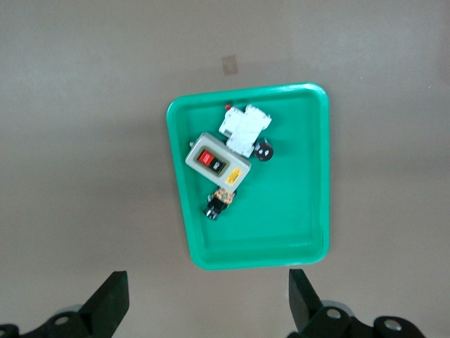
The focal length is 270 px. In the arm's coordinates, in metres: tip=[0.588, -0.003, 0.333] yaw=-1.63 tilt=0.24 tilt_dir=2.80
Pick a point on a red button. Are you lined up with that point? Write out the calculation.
Red button: pixel (207, 158)
Where the gripper would land: (232, 154)
Offset right in the picture ≈ -0.041 m
Offset up in the picture ≈ -0.003 m
Picture right, in the arm's axes = (cos(yaw), sin(yaw)) = (cos(-1.63), sin(-1.63)) = (-0.059, -0.998)
Picture up, in the arm's axes = (-sin(yaw), cos(yaw)) = (0.998, -0.059)
Move = offset right · picture right + offset up · picture up = -0.041 · (-0.059, -0.998) + (-0.003) · (0.998, -0.059) = (-0.001, 0.041) m
New position = tip + move = (0.588, -0.003) + (-0.001, 0.041) = (0.587, 0.038) m
Length of the move = √((-0.001)² + 0.041²) = 0.041 m
Lined up (within 0.02 m)? 0.041 ≥ 0.02, so no
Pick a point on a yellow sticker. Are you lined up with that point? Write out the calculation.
Yellow sticker: pixel (236, 172)
Where the gripper would land: (232, 154)
Offset right in the picture ≈ 0.007 m
Offset up in the picture ≈ -0.029 m
Picture right, in the arm's axes = (cos(yaw), sin(yaw)) = (cos(-1.63), sin(-1.63)) = (-0.059, -0.998)
Picture up, in the arm's axes = (-sin(yaw), cos(yaw)) = (0.998, -0.059)
Move = offset right · picture right + offset up · picture up = 0.007 · (-0.059, -0.998) + (-0.029) · (0.998, -0.059) = (-0.029, -0.005) m
New position = tip + move = (0.588, -0.003) + (-0.029, -0.005) = (0.559, -0.008) m
Length of the move = √((-0.029)² + (-0.005)²) = 0.029 m
Lined up (within 0.02 m)? 0.029 ≥ 0.02, so no
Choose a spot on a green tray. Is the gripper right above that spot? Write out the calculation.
Green tray: pixel (275, 223)
Where the gripper would land: (232, 154)
Offset right in the picture ≈ 0.080 m
Offset up in the picture ≈ -0.149 m
Picture right, in the arm's axes = (cos(yaw), sin(yaw)) = (cos(-1.63), sin(-1.63)) = (-0.059, -0.998)
Picture up, in the arm's axes = (-sin(yaw), cos(yaw)) = (0.998, -0.059)
Move = offset right · picture right + offset up · picture up = 0.080 · (-0.059, -0.998) + (-0.149) · (0.998, -0.059) = (-0.153, -0.071) m
New position = tip + move = (0.588, -0.003) + (-0.153, -0.071) = (0.435, -0.074) m
Length of the move = √((-0.153)² + (-0.071)²) = 0.169 m
Lined up (within 0.02 m)? 0.169 ≥ 0.02, so no
